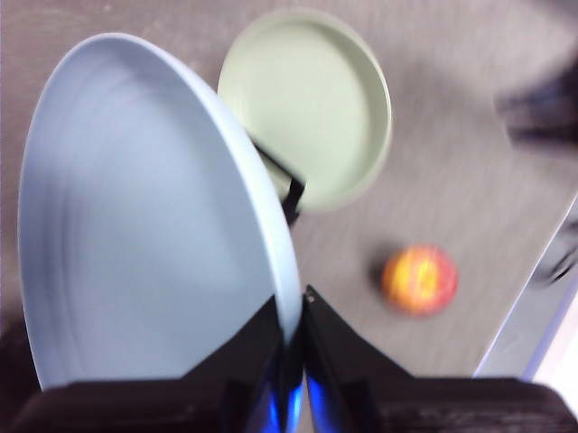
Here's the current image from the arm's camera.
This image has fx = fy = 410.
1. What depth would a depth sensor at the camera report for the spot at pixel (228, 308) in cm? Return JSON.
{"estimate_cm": 15.2}
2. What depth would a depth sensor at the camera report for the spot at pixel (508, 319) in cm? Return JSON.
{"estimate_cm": 48.1}
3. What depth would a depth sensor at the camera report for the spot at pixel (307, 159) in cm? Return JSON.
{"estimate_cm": 45.4}
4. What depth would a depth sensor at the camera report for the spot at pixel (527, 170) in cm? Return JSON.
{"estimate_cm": 56.5}
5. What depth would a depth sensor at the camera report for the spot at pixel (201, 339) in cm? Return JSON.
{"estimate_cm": 16.3}
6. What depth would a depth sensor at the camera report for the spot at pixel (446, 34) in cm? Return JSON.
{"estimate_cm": 65.3}
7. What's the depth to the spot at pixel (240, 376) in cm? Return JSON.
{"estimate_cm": 7.8}
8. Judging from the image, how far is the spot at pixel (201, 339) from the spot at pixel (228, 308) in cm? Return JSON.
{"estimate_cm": 2.2}
